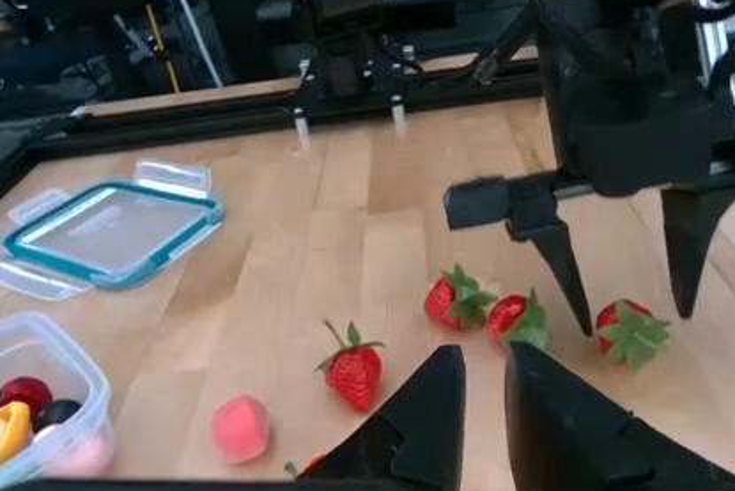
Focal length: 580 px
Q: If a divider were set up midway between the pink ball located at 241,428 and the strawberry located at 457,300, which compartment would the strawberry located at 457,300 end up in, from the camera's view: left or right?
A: right
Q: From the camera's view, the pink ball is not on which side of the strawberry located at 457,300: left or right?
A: right
